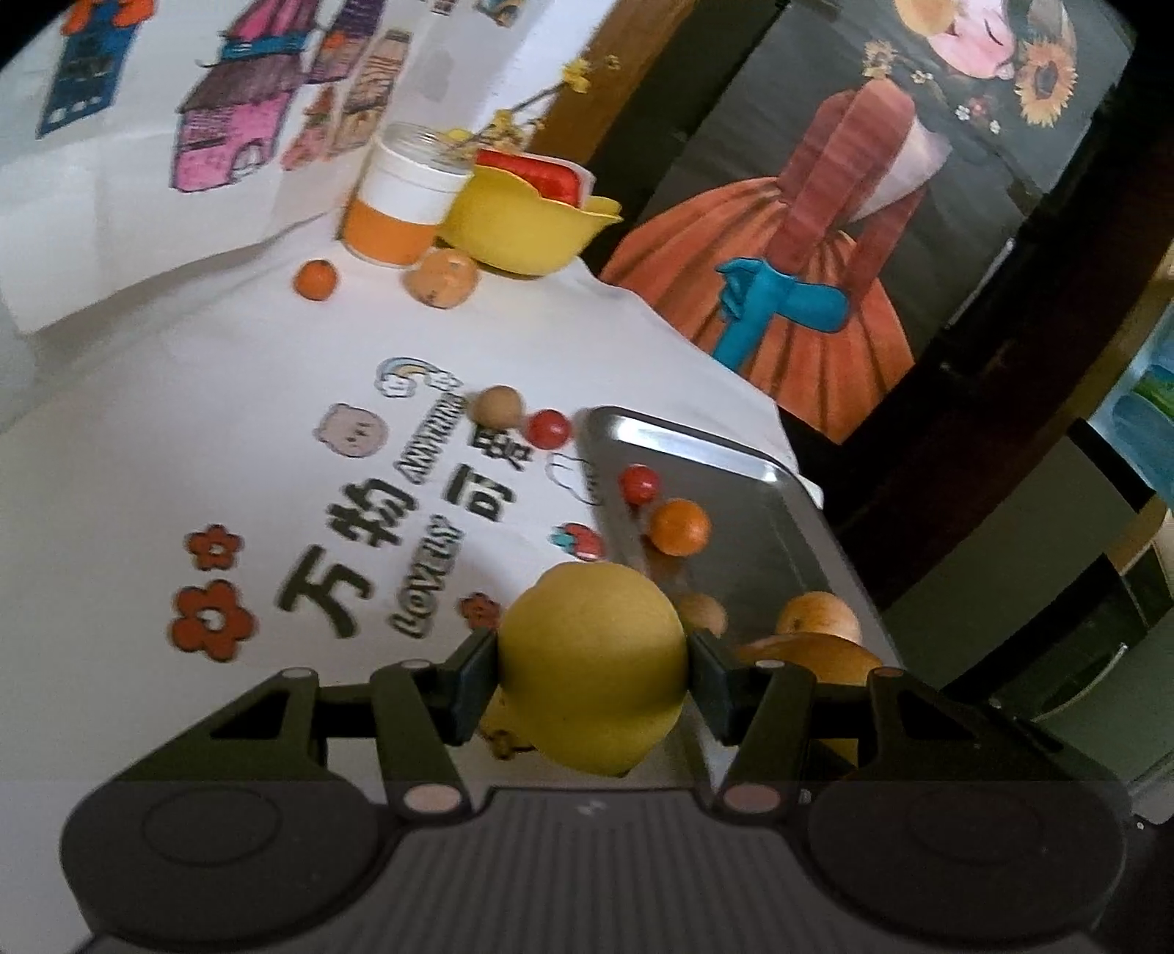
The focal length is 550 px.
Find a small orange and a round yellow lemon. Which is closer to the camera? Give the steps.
Small orange: at (679, 528), depth ≈ 28.9 cm
Round yellow lemon: at (593, 660), depth ≈ 13.1 cm
Compare the depths: 13.1 < 28.9
Answer: round yellow lemon
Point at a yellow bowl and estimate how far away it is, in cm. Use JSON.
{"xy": [499, 220], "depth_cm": 41.8}
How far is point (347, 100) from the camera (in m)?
0.241
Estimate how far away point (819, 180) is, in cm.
70.9
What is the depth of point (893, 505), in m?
0.994
